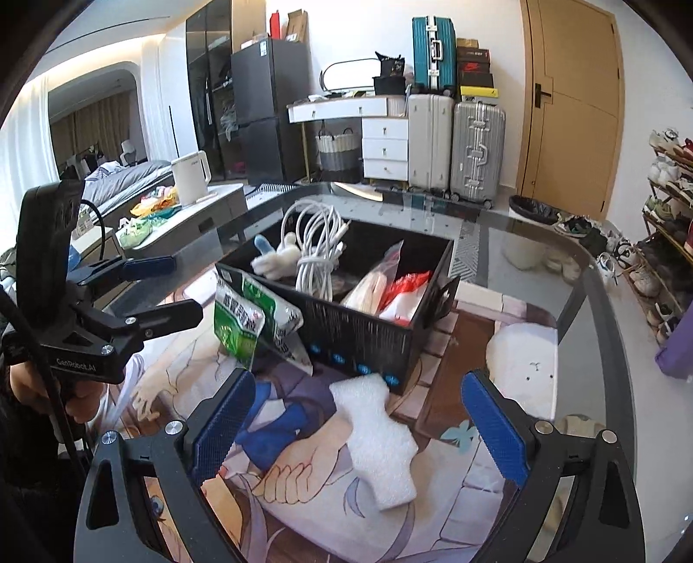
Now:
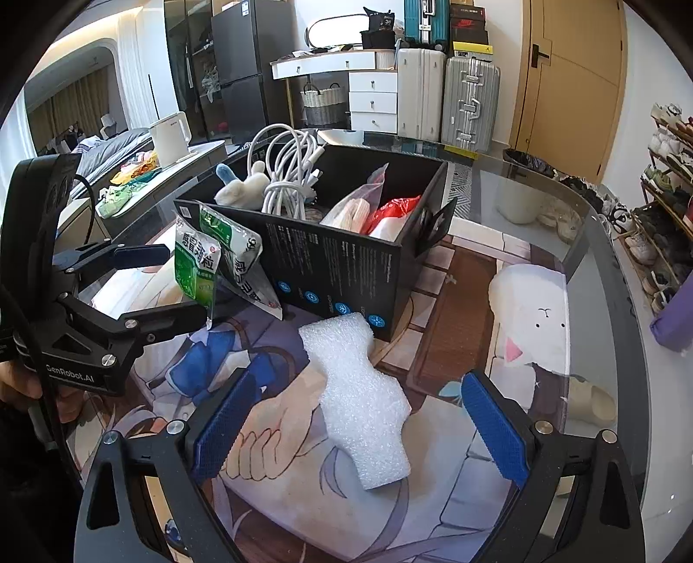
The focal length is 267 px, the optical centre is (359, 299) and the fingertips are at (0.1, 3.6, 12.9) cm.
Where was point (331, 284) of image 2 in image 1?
[356, 351]
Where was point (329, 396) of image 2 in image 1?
[354, 438]
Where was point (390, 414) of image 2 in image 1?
[402, 451]
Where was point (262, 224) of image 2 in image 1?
[302, 300]
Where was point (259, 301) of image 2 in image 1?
[293, 359]
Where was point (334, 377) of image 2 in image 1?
[358, 424]
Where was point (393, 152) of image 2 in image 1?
[407, 223]
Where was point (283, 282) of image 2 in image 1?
[314, 345]
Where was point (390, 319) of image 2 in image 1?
[403, 378]
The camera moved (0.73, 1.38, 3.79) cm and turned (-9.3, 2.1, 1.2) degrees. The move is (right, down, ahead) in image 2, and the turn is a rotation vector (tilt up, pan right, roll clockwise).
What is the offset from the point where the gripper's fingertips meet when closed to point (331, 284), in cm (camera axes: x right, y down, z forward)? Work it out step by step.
In image 1: (356, 351)
Lens distortion: small
Corrected for the turn = (356, 351) rotated by (9.3, -2.1, -1.2) degrees = (347, 307)
Disparity in y = 307 - 284 = 23 px
Pixels from centre = 307 - 299 = 8 px
Depth = (focal length * move down - pixels from centre * move ahead) / disparity = (267 * 1.38 - 8 * 3.79) / 23 = (368.46 - 30.32) / 23 = 338.14 / 23 = 14.7 cm
Right of the camera = (x - centre x) * depth / focal length = (331 - 359) * 14.7 / 267 = -1.5 cm
Down from the camera = (y - centre y) * depth / focal length = (284 - 299) * 14.7 / 267 = -0.8 cm
Offset = (right, down, depth) - fingertips = (-1.5, -0.8, 14.7) - (0.1, 3.6, 12.9) = (-1.6, -4.4, 1.8) cm
Between the fingers? no
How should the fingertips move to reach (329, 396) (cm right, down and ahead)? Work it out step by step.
In image 1: (354, 438)
Lens distortion: too large to triangulate
Depth: about 11.9 cm
Right of the camera: about -1.4 cm
Down from the camera: about 4.6 cm
Offset = (right, down, depth) - fingertips = (-1.4, 4.6, 11.9) - (0.1, 3.6, 12.9) = (-1.5, 1.0, -1.0) cm
Between the fingers? yes
